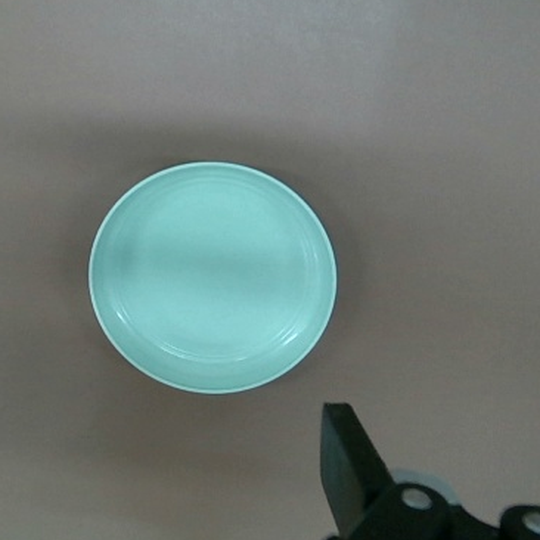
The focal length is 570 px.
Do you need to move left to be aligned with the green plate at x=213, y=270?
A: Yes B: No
B
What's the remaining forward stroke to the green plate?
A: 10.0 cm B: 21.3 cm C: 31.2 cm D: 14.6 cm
C
